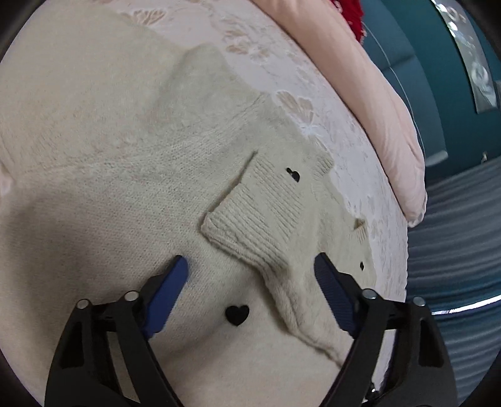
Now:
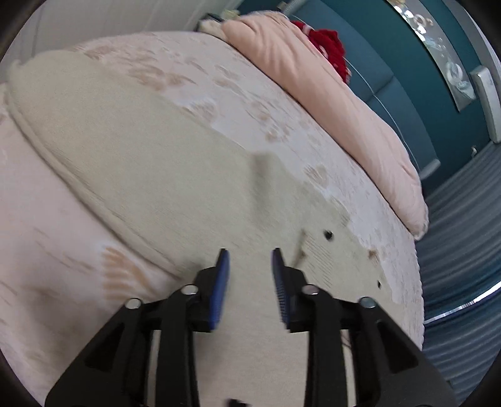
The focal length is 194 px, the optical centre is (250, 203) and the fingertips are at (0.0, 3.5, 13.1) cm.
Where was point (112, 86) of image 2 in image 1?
out of view
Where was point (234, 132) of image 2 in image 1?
[176, 33]
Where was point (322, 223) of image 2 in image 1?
[286, 155]
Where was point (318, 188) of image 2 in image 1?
[295, 119]
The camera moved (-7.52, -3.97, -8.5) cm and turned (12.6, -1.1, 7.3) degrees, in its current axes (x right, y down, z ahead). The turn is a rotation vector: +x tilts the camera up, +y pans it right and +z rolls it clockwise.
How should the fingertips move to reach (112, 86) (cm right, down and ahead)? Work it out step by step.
Same point in image 1: out of view, so can't triangulate
Depth ≈ 15.8 cm
Right of the camera ≈ -16.9 cm
Down from the camera ≈ -14.3 cm
From the fingertips = (right, down, depth) - fingertips = (-16.9, -14.3, 15.8) - (0.0, 3.5, 13.1) = (-16.9, -17.8, 2.7) cm
Between the fingers? no
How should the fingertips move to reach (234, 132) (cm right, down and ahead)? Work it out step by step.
Same point in image 1: (176, 33)
Lens distortion: too large to triangulate
Depth ≈ 26.3 cm
Right of the camera ≈ -2.3 cm
Down from the camera ≈ -10.1 cm
From the fingertips = (right, down, depth) - fingertips = (-2.3, -10.1, 26.3) - (0.0, 3.5, 13.1) = (-2.3, -13.6, 13.2) cm
Between the fingers? no
